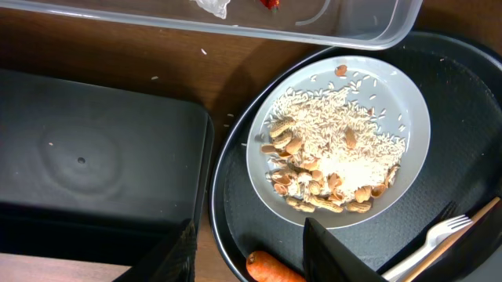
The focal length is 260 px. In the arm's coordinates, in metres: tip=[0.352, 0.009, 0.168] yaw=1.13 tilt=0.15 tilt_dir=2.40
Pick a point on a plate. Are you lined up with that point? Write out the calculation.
Plate: at (389, 92)
Going straight down, the gripper lands at: (243, 126)
Offset right in the image ≈ 0.146 m
Offset up in the image ≈ 0.031 m
Image right, in the arm's axes = (cos(yaw), sin(yaw)) = (cos(1.13), sin(1.13)) = (0.427, 0.904)
Image up, in the arm's axes = (-sin(yaw), cos(yaw)) = (-0.904, 0.427)
Move = offset right × image right + offset up × image up = 0.146 × (0.427, 0.904) + 0.031 × (-0.904, 0.427) = (0.034, 0.145) m
Target = tip + move = (0.352, 0.009) + (0.034, 0.145) = (0.386, 0.154) m
Length of the move = √(0.034² + 0.145²) = 0.149 m
Lined up (within 0.02 m)? 0.149 ≥ 0.02, so no
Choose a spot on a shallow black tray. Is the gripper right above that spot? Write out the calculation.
Shallow black tray: at (105, 147)
Going straight down, the gripper lands at: (243, 126)
Offset right in the image ≈ -0.145 m
Offset up in the image ≈ -0.028 m
Image right, in the arm's axes = (cos(yaw), sin(yaw)) = (cos(1.13), sin(1.13)) = (0.427, 0.904)
Image up, in the arm's axes = (-sin(yaw), cos(yaw)) = (-0.904, 0.427)
Move = offset right × image right + offset up × image up = -0.145 × (0.427, 0.904) + (-0.028) × (-0.904, 0.427) = (-0.037, -0.143) m
Target = tip + move = (0.352, 0.009) + (-0.037, -0.143) = (0.315, -0.134) m
Length of the move = √((-0.037)² + (-0.143)²) = 0.148 m
Lined up (within 0.02 m)? 0.148 ≥ 0.02, so no
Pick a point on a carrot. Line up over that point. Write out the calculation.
Carrot: at (267, 270)
Going straight down, the gripper lands at: (243, 126)
Offset right in the image ≈ 0.029 m
Offset up in the image ≈ -0.173 m
Image right, in the arm's axes = (cos(yaw), sin(yaw)) = (cos(1.13), sin(1.13)) = (0.427, 0.904)
Image up, in the arm's axes = (-sin(yaw), cos(yaw)) = (-0.904, 0.427)
Move = offset right × image right + offset up × image up = 0.029 × (0.427, 0.904) + (-0.173) × (-0.904, 0.427) = (0.169, -0.048) m
Target = tip + move = (0.352, 0.009) + (0.169, -0.048) = (0.521, -0.039) m
Length of the move = √(0.169² + (-0.048)²) = 0.176 m
Lined up already (within 0.02 m)? 0.176 ≥ 0.02, so no
